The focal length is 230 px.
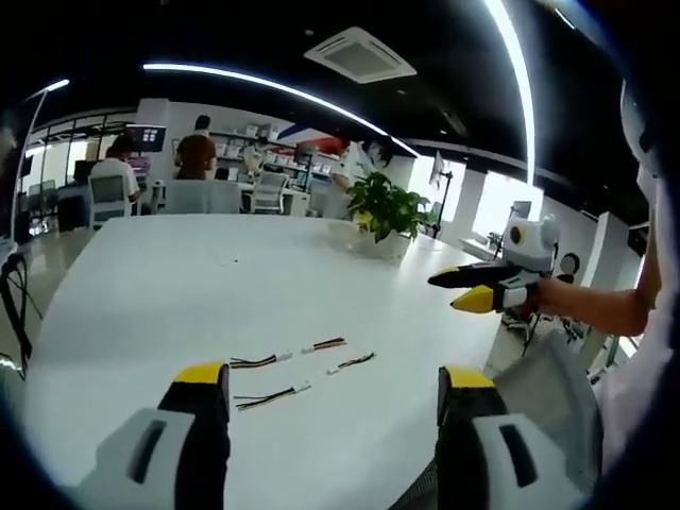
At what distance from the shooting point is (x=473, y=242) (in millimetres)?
2892

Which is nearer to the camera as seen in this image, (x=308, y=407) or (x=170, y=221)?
(x=308, y=407)

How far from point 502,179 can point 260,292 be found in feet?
18.637

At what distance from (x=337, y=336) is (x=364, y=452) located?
22.0cm

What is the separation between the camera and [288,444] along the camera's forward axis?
17.8cm

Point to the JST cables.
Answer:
(284, 357)

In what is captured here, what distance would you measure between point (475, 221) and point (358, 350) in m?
5.371

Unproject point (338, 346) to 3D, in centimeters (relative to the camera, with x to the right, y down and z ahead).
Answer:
(-0.1, 14.0, 35.9)

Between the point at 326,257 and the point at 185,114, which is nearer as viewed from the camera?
the point at 326,257

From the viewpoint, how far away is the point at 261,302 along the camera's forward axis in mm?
426

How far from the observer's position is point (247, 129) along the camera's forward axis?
186.24 inches

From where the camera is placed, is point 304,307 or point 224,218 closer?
point 304,307

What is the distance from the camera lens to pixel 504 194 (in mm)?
3968

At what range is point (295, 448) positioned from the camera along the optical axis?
0.175 meters

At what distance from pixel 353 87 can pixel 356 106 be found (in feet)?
2.690

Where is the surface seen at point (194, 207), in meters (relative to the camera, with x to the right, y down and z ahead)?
(-0.827, -0.321, 1.072)

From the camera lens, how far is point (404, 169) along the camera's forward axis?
5.638m

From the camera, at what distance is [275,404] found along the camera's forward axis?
0.740ft
